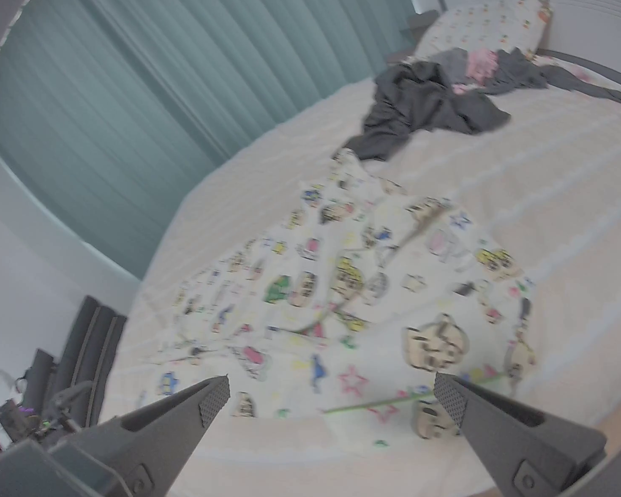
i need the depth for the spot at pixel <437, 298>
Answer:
About 192 mm
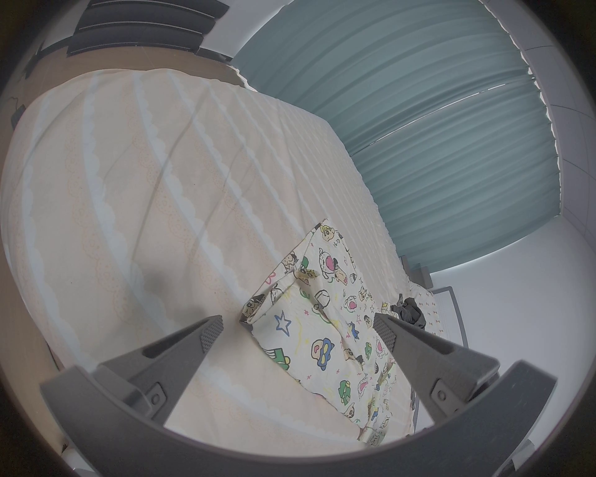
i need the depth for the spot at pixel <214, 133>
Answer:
About 206 mm
